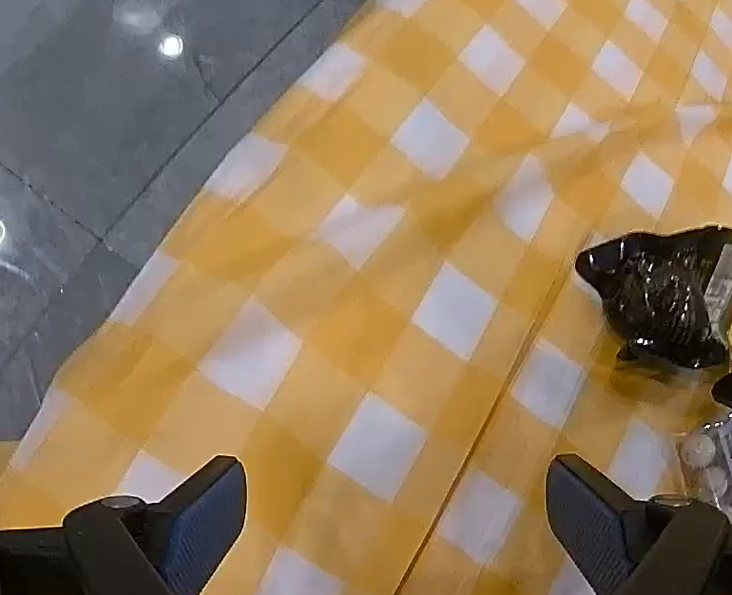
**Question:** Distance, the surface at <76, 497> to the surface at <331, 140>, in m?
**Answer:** 0.160 metres.

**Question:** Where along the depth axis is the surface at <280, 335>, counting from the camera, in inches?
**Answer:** 9.4 inches.

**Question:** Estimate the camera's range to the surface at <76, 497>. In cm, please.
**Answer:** 19.7 centimetres.

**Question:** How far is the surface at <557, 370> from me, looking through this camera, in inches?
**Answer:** 10.9 inches.

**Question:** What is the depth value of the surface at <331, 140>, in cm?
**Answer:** 27.0 centimetres.

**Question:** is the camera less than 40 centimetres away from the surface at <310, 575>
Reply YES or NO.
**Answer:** YES.

